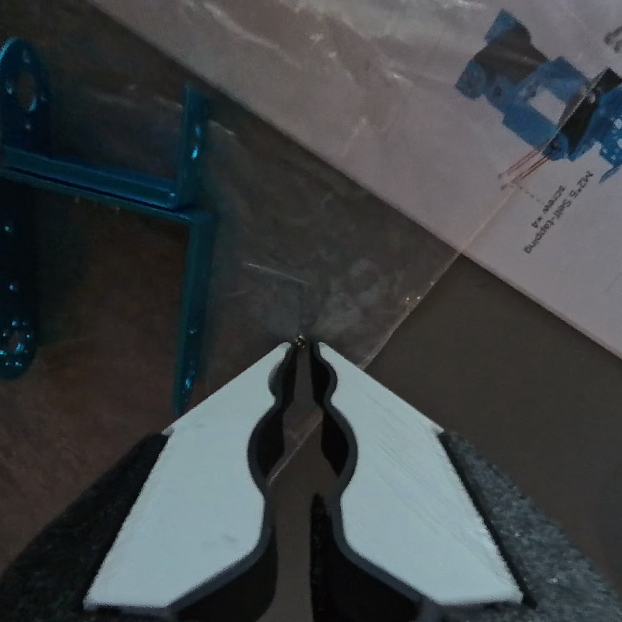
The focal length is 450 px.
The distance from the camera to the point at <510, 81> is 13.2 cm.
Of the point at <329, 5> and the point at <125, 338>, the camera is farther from the point at <125, 338>.
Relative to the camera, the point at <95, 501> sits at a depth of 7.3 cm.
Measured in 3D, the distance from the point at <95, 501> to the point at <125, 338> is 8.8 cm.
